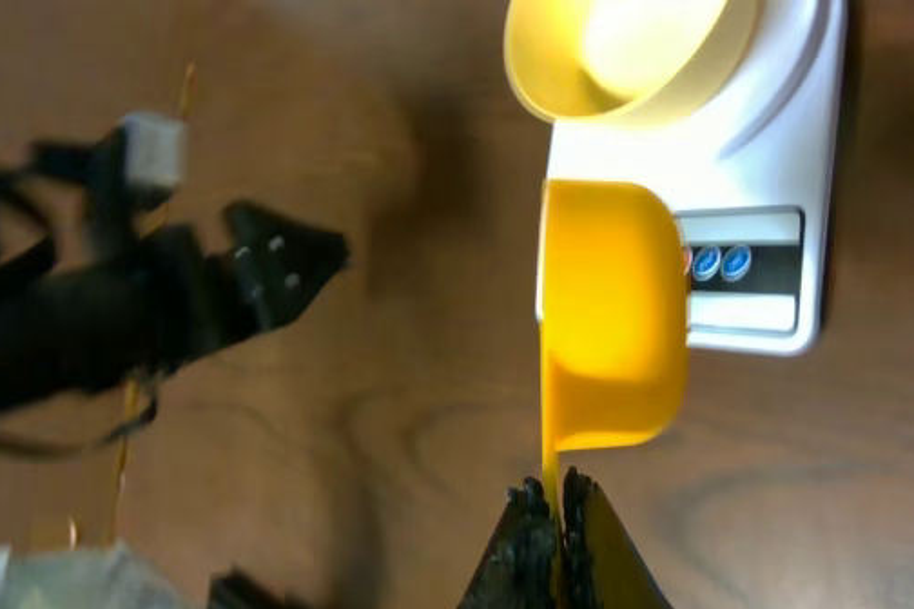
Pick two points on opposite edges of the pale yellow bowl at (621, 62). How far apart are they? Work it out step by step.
True size ≈ 10.4 cm
Edges: (505, 63), (737, 63)
Size in pixels = 737 - 505 = 232 px
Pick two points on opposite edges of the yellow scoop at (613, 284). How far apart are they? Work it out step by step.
True size ≈ 4.7 cm
Edges: (613, 183), (613, 446)
Size in pixels = 446 - 183 = 263 px
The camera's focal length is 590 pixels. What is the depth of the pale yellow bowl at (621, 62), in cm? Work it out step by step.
Depth = focal length * true size / size in pixels = 590 * 10.4 / 232 = 26.4 cm
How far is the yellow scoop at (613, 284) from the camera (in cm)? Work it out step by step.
Depth = focal length * true size / size in pixels = 590 * 4.7 / 263 = 10.5 cm
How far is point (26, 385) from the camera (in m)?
0.241
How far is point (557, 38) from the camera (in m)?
0.289
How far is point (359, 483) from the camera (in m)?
0.447
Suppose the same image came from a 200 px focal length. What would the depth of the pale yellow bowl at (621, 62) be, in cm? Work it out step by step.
Depth = focal length * true size / size in pixels = 200 * 10.4 / 232 = 9.0 cm
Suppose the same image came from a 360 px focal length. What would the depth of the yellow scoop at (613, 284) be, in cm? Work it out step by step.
Depth = focal length * true size / size in pixels = 360 * 4.7 / 263 = 6.4 cm
